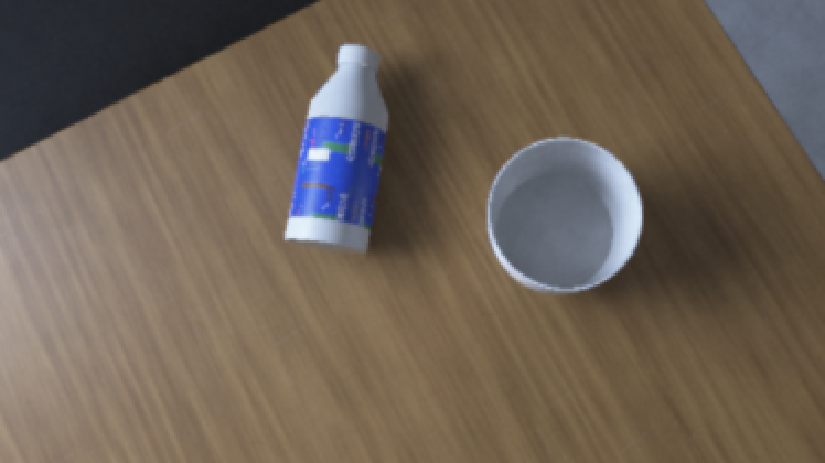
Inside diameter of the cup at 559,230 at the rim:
10cm
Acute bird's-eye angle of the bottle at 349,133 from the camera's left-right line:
81 degrees
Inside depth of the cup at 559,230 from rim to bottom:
8cm
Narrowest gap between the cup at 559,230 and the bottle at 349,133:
8cm
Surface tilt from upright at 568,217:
90 degrees
